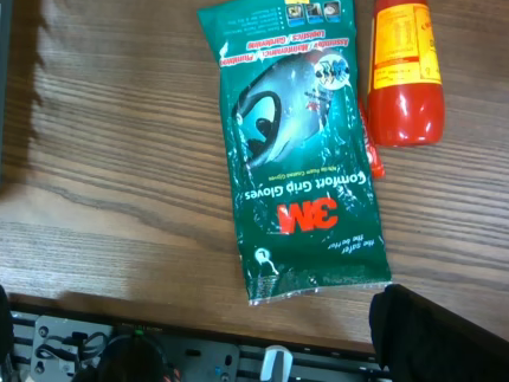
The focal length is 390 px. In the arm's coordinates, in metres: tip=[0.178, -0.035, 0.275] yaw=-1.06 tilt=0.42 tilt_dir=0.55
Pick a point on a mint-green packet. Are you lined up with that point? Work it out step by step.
Mint-green packet: at (279, 32)
Spot straight below the gripper: (202, 191)
Offset right in the picture ≈ 0.068 m
Offset up in the picture ≈ 0.146 m
Picture right, in the arm's axes = (cos(yaw), sin(yaw)) = (cos(-1.06), sin(-1.06)) = (0.489, -0.872)
Picture up, in the arm's axes = (-sin(yaw), cos(yaw)) = (0.872, 0.489)
Move = offset right · picture right + offset up · picture up = 0.068 · (0.489, -0.872) + 0.146 · (0.872, 0.489) = (0.161, 0.012) m
Target = tip + move = (0.178, -0.035) + (0.161, 0.012) = (0.339, -0.023) m
Length of the move = √(0.161² + 0.012²) = 0.161 m
Lined up (within 0.02 m)? 0.161 ≥ 0.02, so no
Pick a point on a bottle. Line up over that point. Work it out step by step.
Bottle: at (405, 92)
Spot straight below the gripper: (202, 191)
Offset right in the picture ≈ 0.171 m
Offset up in the picture ≈ 0.091 m
Picture right, in the arm's axes = (cos(yaw), sin(yaw)) = (cos(-1.06), sin(-1.06)) = (0.489, -0.872)
Picture up, in the arm's axes = (-sin(yaw), cos(yaw)) = (0.872, 0.489)
Move = offset right · picture right + offset up · picture up = 0.171 · (0.489, -0.872) + 0.091 · (0.872, 0.489) = (0.163, -0.105) m
Target = tip + move = (0.178, -0.035) + (0.163, -0.105) = (0.341, -0.140) m
Length of the move = √(0.163² + (-0.105)²) = 0.194 m
Lined up before the move (within 0.02 m)? 0.194 ≥ 0.02, so no
